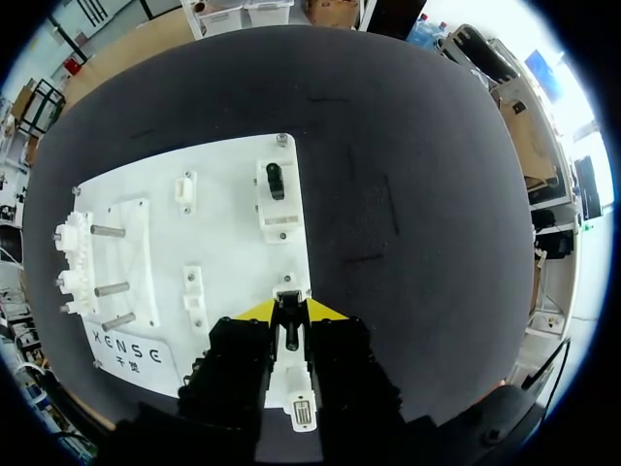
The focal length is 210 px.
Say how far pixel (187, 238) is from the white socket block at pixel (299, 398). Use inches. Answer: 6 in
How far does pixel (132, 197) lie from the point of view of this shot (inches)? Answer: 6 in
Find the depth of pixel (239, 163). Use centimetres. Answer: 16 cm
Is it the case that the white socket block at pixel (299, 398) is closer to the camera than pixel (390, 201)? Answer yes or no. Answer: yes
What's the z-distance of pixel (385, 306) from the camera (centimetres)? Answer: 17 cm
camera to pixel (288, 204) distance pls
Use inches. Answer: 5 in
